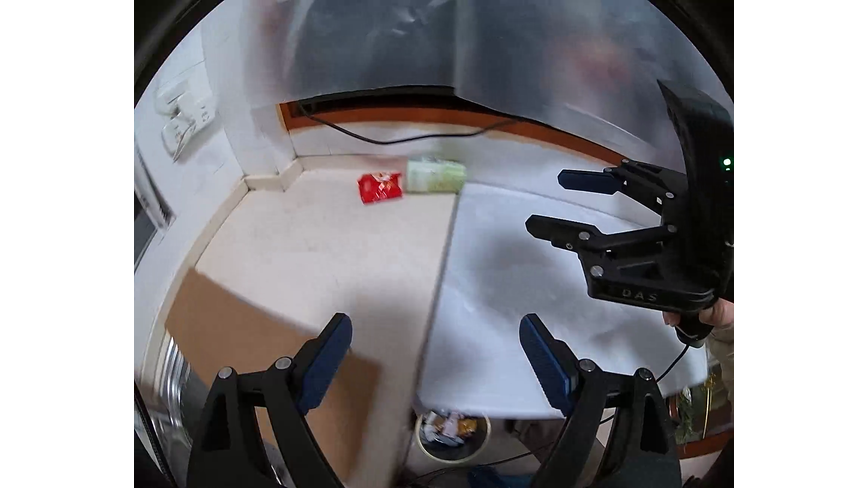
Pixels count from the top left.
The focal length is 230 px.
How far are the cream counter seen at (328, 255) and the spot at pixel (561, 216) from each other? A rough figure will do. Approximately 42cm
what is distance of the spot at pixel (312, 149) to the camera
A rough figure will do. Approximately 44cm
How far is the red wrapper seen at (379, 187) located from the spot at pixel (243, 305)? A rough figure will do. Approximately 31cm
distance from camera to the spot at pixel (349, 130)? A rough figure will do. Approximately 39cm
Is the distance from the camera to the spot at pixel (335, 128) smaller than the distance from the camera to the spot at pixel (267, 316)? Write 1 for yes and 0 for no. 0
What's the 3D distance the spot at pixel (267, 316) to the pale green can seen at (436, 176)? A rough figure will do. Approximately 34cm
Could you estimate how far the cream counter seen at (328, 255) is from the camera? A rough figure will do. Approximately 33cm
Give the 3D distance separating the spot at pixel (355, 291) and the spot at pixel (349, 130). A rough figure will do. Approximately 31cm
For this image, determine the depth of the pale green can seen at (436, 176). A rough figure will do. Approximately 37cm
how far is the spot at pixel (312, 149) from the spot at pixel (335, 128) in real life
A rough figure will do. Approximately 12cm
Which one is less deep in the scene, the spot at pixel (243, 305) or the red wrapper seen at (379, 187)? The spot at pixel (243, 305)
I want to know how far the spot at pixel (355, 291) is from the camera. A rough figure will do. Approximately 29cm
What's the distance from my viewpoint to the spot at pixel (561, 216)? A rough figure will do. Approximately 39cm
